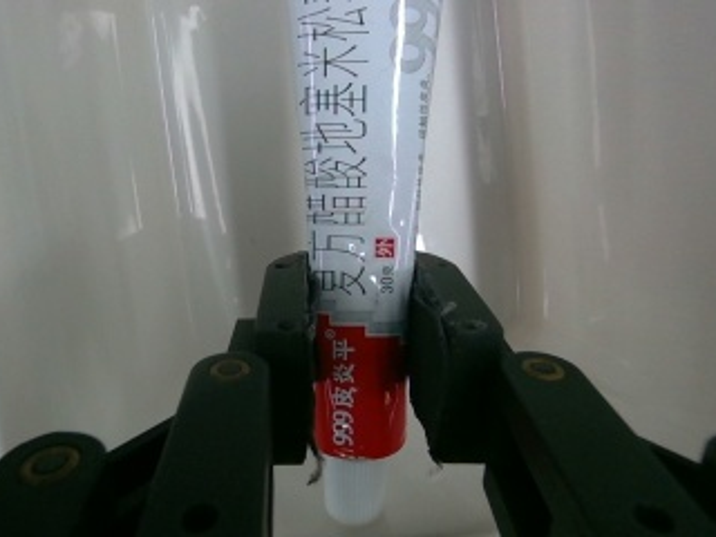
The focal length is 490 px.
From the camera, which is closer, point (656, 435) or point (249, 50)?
point (249, 50)

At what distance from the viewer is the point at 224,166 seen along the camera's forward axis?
0.210 meters

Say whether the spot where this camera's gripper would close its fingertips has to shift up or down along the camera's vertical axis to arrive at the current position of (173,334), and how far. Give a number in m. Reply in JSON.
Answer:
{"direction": "down", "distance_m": 0.024}

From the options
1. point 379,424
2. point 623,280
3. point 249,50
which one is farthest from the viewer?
point 623,280

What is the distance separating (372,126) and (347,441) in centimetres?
6.9

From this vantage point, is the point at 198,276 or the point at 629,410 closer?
the point at 198,276

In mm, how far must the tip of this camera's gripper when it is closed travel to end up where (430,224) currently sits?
116

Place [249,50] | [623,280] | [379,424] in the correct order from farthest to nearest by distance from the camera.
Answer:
[623,280] → [249,50] → [379,424]

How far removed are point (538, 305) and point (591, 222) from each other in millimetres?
44

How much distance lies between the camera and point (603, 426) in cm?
6.4

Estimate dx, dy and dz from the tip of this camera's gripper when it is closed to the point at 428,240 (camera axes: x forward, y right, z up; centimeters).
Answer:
(10.9, 3.1, 1.9)

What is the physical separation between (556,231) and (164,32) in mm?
194

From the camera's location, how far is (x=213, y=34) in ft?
0.673

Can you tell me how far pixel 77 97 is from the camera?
201mm

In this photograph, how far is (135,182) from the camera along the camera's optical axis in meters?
0.207

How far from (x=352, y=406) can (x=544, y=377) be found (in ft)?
0.148

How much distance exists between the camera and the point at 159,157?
207 mm

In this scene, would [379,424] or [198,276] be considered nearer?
[379,424]

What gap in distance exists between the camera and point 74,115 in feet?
0.661

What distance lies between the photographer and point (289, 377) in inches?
3.11

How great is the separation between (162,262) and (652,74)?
0.765 ft

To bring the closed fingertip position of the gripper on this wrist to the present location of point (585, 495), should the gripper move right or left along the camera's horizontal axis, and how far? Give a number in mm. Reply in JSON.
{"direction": "right", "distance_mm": 24}

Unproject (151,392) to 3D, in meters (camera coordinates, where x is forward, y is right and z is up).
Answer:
(0.216, -0.095, -0.057)

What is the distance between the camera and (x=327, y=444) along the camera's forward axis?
0.366 feet

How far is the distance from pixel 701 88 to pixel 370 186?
0.702ft

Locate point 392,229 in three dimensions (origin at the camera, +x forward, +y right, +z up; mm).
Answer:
(92, 6, 7)

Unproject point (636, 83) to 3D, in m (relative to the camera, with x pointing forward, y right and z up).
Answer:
(0.225, 0.123, 0.082)
